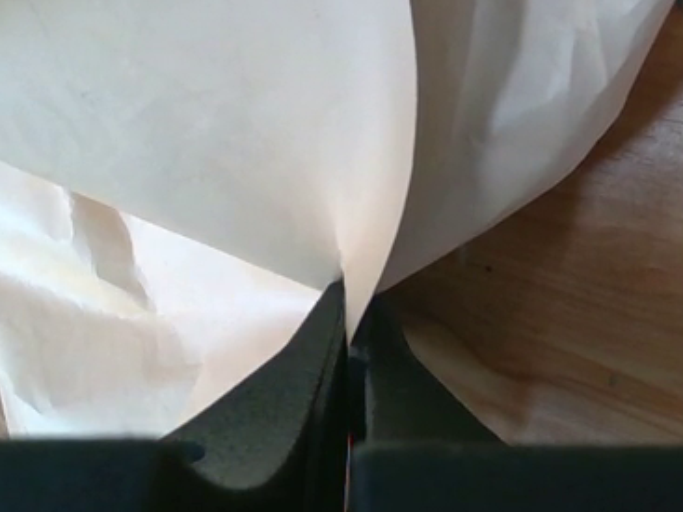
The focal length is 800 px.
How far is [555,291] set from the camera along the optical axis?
4.89 inches

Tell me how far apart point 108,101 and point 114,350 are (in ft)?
0.235

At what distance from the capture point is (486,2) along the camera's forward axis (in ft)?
0.349

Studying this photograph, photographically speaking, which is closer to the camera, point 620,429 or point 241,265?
point 620,429

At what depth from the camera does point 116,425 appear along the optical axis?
8.56 inches

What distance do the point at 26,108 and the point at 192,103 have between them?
4.3 centimetres

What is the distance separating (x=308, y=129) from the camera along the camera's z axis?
0.449ft

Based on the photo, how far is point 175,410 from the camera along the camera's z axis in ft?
0.649

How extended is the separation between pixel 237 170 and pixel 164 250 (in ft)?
0.136

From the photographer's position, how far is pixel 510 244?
128 millimetres

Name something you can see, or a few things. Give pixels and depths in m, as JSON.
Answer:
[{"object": "paper", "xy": [348, 308], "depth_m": 0.130}]

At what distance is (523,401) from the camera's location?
5.36 inches

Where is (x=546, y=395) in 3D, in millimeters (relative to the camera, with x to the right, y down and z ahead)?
(34, 23, 132)

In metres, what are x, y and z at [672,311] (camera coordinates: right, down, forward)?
(0.047, 0.008, 0.111)

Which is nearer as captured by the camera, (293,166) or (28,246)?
(293,166)

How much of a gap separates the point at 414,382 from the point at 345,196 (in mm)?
47

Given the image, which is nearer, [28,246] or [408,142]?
[408,142]

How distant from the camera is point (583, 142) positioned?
0.107m
